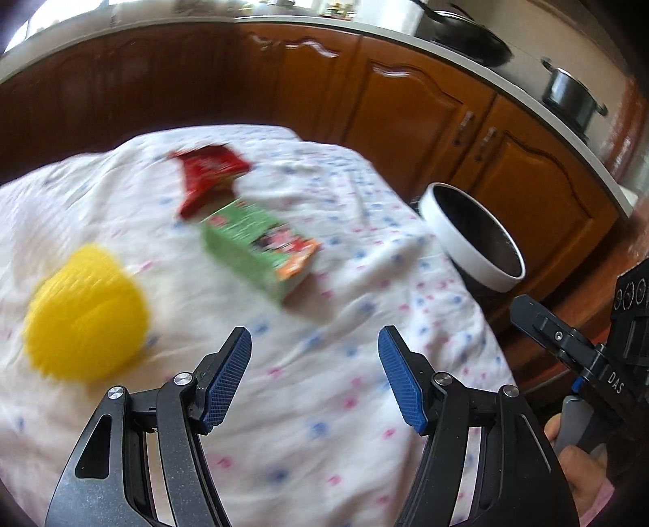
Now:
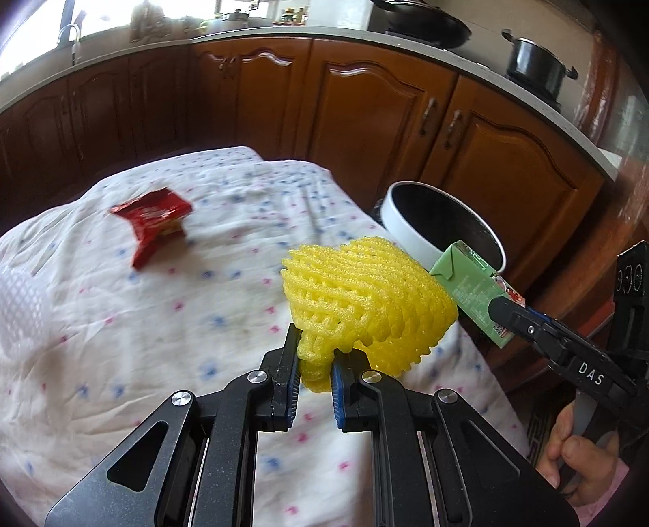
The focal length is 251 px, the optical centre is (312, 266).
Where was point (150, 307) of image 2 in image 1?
[195, 258]
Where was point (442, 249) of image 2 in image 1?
hidden
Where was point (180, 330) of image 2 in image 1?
[228, 285]
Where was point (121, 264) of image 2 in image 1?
[163, 212]
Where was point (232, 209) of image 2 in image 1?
[283, 179]
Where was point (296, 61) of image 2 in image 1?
[342, 54]
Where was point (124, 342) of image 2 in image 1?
[163, 290]
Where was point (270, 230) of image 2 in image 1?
[321, 204]
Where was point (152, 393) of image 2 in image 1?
[191, 345]
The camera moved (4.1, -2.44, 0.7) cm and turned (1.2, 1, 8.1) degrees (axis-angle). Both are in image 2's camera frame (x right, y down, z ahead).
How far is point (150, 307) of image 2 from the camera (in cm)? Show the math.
In image 1: (195, 258)
Lens distortion: too large to triangulate
Depth by eye ~ 17.9 cm
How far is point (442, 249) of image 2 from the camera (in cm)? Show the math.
In image 1: hidden, so can't triangulate
Depth by eye ~ 40.7 cm
